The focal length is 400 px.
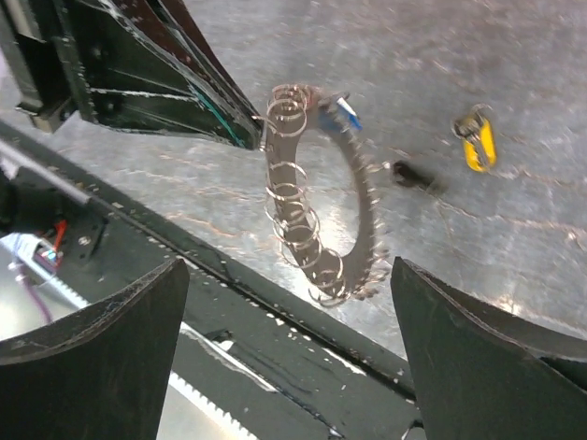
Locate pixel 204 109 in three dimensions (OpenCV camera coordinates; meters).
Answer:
(-0.043, -0.053, 0.192)

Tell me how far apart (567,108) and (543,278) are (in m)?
0.138

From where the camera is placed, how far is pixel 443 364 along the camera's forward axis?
98mm

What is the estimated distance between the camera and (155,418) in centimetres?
11.3

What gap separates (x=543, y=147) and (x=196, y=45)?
0.944ft

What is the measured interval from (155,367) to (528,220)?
0.314m

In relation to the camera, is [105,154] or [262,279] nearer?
[262,279]

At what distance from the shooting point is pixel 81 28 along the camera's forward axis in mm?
160

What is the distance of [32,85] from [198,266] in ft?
0.982

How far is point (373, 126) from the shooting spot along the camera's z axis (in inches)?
15.12

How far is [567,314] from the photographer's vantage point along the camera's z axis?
0.306 meters

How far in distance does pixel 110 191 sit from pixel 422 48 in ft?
1.318

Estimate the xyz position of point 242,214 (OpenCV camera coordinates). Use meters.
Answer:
(-0.054, -0.006, 0.431)

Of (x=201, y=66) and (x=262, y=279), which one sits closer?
(x=201, y=66)

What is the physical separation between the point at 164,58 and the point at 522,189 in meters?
0.293

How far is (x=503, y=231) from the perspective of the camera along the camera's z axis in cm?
33.0

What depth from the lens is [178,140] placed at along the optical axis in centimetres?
47.7

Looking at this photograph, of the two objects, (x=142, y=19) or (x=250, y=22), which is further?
(x=250, y=22)

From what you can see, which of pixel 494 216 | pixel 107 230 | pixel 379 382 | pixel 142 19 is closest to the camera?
pixel 142 19

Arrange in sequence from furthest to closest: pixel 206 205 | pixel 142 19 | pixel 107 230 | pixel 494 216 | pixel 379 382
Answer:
pixel 107 230
pixel 206 205
pixel 379 382
pixel 494 216
pixel 142 19

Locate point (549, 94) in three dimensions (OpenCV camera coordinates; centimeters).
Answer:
(21.0, -10.3, 32.8)

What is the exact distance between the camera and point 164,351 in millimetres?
121

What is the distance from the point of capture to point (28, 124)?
59.7 centimetres
